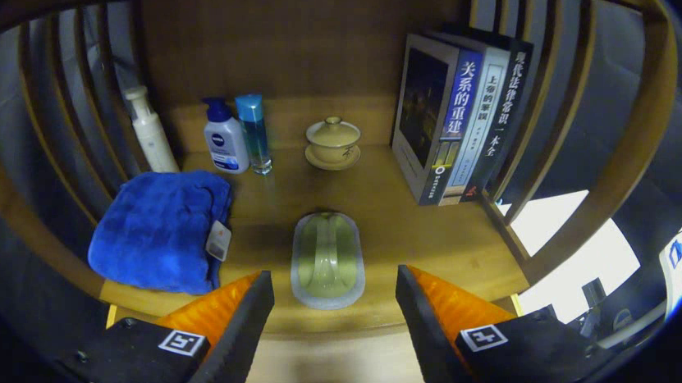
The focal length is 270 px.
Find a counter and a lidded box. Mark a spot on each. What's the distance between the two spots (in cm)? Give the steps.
Counter: at (442, 241), depth ≈ 31.5 cm
Lidded box: at (328, 261), depth ≈ 23.3 cm
Offset across the image ≈ 14.4 cm
Depth offset = 31.5 − 23.3 = 8.2 cm
Straight-line distance = √(offset across the image² + depth offset²) = √(14.4² + 8.2²) = 16.6 cm
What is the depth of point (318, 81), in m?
0.416
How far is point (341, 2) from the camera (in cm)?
32.5
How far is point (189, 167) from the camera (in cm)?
44.7
